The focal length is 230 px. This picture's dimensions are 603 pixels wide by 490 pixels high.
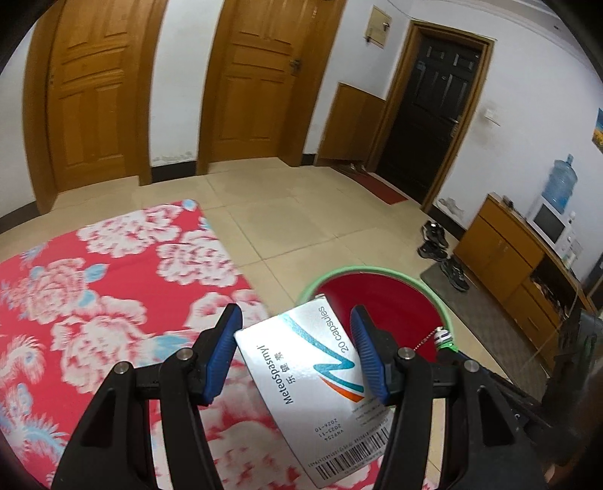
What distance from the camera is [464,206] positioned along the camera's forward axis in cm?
173.3

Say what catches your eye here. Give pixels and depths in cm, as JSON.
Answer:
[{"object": "medicine box", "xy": [301, 377], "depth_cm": 9.2}]

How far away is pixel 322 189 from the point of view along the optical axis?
6.054ft

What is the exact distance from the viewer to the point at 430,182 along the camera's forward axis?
2.072 m

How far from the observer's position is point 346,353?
0.100 metres

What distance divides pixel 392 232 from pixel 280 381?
5.431 feet

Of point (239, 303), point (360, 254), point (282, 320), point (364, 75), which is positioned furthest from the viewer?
point (364, 75)

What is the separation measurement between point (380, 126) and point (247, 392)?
8.893 feet

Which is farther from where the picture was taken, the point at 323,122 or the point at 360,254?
the point at 323,122

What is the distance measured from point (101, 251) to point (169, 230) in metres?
0.113

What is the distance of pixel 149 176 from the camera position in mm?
1328

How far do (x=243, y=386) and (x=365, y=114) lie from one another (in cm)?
250.8

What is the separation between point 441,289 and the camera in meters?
1.204

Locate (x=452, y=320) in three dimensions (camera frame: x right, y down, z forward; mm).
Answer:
(852, 394, 1038)

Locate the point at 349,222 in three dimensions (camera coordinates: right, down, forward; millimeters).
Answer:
(346, -186, 1550)

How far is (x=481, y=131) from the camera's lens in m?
1.373

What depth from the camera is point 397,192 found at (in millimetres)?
2291

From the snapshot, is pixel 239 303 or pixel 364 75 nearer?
pixel 239 303
